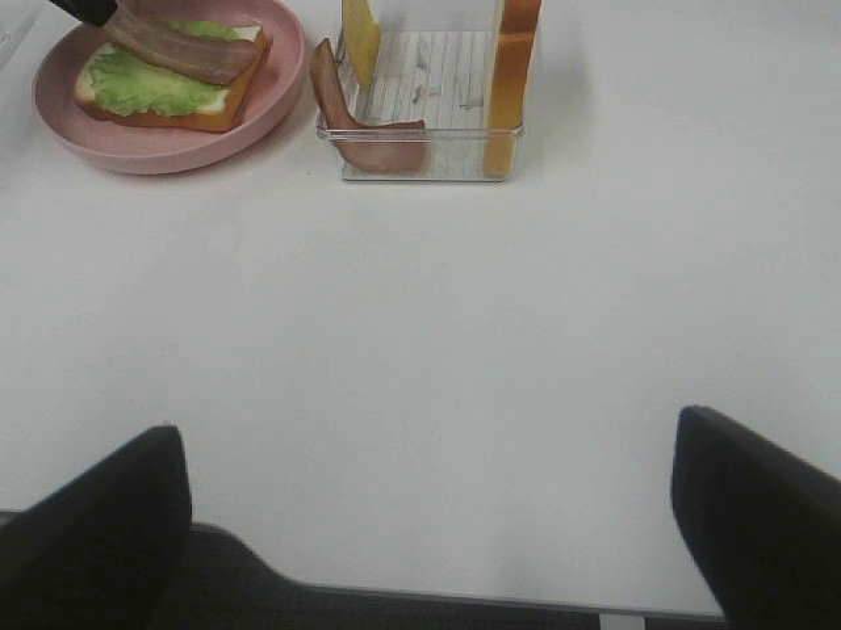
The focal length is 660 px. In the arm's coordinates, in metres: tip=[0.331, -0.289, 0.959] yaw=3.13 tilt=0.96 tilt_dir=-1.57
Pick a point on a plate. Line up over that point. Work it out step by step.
Plate: at (109, 145)
Spot straight below the gripper: (417, 629)
Offset right in the picture ≈ -0.222 m
Offset up in the picture ≈ 0.316 m
Picture right, in the arm's axes = (cos(yaw), sin(yaw)) = (cos(3.13), sin(3.13)) = (-1.000, 0.012)
Picture up, in the arm's axes = (-sin(yaw), cos(yaw)) = (-0.012, -1.000)
Move = offset right * picture right + offset up * picture up = -0.222 * (-1.000, 0.012) + 0.316 * (-0.012, -1.000) = (0.218, -0.319) m
New position = tip + move = (0.331, -0.289) + (0.218, -0.319) = (0.549, -0.608) m
Distance to move = sqrt(0.218^2 + (-0.319)^2) = 0.386 m
Lined up before the move (within 0.02 m)? 0.386 >= 0.02, so no
